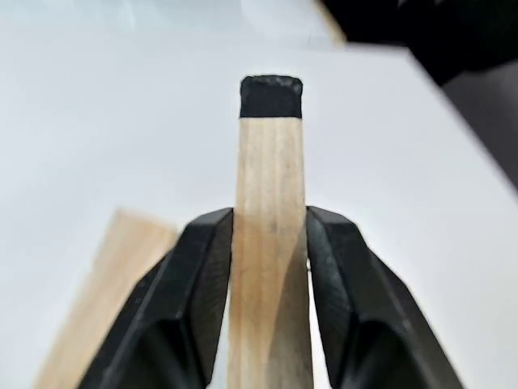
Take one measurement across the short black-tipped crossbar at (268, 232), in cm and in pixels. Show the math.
True size ≈ 2.7 cm
Edges: (234, 232), (305, 232)
Size in the image = 305 - 234 = 71 px
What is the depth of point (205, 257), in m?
0.064
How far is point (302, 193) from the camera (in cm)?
10.0
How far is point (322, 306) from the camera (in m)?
0.069
